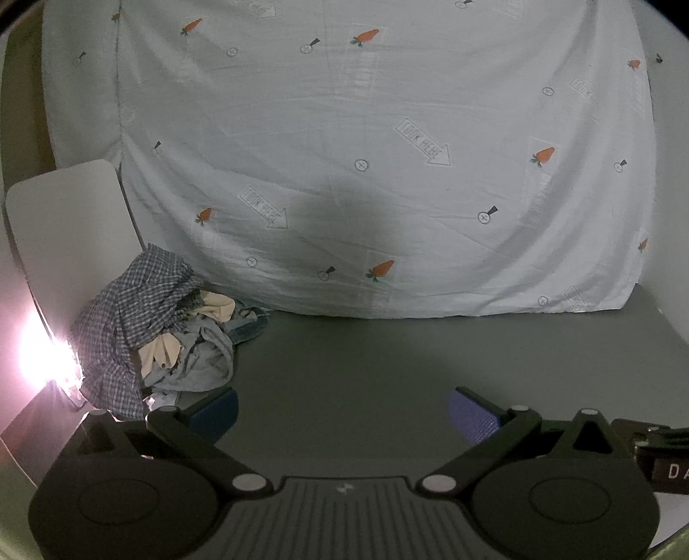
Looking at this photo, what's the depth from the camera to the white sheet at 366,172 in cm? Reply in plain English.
Looking through the camera, the white sheet at 366,172 is about 63.0 cm away.
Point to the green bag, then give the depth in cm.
There isn't a green bag in this view.
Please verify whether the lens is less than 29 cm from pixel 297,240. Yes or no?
No.
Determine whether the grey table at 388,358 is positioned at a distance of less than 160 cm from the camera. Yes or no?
Yes.
